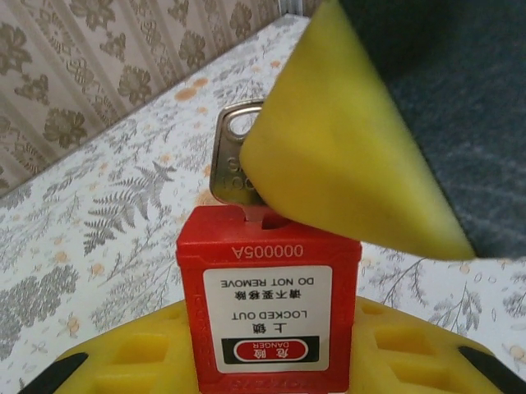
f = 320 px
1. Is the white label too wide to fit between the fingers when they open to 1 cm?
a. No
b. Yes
b.
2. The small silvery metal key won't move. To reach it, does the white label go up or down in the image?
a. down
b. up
b.
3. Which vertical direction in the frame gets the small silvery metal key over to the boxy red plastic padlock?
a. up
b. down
b.
